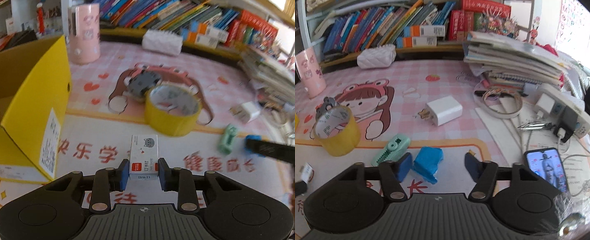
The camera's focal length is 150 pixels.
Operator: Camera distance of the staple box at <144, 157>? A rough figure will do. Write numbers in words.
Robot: fourteen centimetres
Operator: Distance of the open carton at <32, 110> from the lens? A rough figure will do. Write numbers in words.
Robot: thirteen centimetres
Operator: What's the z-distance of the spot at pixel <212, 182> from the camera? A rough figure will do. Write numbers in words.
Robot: eight centimetres
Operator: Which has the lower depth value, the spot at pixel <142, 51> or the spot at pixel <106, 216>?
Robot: the spot at pixel <106, 216>
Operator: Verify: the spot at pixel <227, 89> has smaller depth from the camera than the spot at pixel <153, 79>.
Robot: no
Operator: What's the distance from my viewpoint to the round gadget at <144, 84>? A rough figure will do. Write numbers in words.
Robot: twenty-six centimetres
